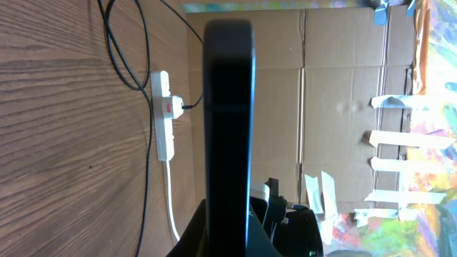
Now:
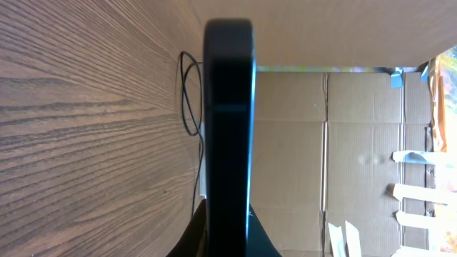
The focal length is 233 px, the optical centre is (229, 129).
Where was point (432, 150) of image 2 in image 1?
[411, 94]
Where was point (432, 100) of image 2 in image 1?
[416, 37]
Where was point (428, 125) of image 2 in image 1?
[410, 66]
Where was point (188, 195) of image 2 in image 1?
[137, 164]
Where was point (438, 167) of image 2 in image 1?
[415, 110]
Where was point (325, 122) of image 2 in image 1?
[301, 68]
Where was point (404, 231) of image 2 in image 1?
[377, 176]
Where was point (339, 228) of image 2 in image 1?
[315, 178]
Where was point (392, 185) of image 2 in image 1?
[369, 132]
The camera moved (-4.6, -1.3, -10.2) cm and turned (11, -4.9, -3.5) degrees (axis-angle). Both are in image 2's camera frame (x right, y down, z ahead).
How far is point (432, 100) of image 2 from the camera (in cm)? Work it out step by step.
Same point in image 1: (416, 37)
Lens distortion: small
Corrected for the turn = (416, 37) rotated by (-11, 4.9, 3.5) degrees = (444, 93)
Disparity in x = 444 - 432 = 12 px
Pixels from centre = 444 - 229 = 215 px
Depth = (focal length · move right - pixels from centre · move ahead) / disparity = (233 · (-4.6) - 215 · (-10.2)) / 12 = (-1071.8 - (-2193)) / 12 = 1121.2 / 12 = 93.4 cm
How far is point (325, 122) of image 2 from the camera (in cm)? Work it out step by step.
Same point in image 1: (301, 68)
Lens distortion: small
Corrected for the turn = (301, 68) rotated by (-11, 4.9, 3.5) degrees = (323, 118)
Disparity in y = 118 - 122 = -4 px, too small to triangulate
Depth ≈ 99.3 cm
